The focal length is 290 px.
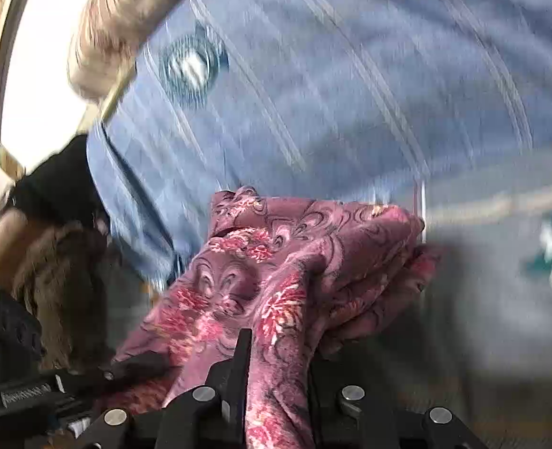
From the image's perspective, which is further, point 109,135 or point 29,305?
point 109,135

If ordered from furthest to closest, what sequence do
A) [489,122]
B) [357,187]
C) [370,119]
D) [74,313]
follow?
1. [74,313]
2. [357,187]
3. [370,119]
4. [489,122]

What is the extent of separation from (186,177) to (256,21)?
1.016ft

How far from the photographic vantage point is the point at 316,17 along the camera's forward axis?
312 millimetres

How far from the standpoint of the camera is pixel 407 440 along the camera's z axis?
5.4 centimetres

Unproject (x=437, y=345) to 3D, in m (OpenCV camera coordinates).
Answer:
(0.118, 0.084, 0.174)

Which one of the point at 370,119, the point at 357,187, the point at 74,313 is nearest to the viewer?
the point at 370,119

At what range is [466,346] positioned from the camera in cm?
15.7

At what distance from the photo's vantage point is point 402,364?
182mm

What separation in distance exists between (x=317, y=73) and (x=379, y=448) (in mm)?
396

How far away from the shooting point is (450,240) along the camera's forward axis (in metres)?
0.235

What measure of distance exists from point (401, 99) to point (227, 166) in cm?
29.3

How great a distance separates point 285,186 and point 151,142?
0.997 feet

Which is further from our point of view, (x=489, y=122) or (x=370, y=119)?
(x=370, y=119)

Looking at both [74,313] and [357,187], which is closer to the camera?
[357,187]

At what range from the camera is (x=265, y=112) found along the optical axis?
0.411 m

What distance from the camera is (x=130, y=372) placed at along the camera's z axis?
15.8 cm

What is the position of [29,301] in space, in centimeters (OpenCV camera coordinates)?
(-55.9, 15.1, 46.8)

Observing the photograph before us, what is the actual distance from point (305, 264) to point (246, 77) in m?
0.375

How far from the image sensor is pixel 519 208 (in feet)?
0.637

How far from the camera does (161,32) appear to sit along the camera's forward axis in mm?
429

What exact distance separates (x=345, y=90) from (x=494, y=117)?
191 millimetres

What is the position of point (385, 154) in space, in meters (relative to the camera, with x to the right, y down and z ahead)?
(0.142, -0.094, 0.357)
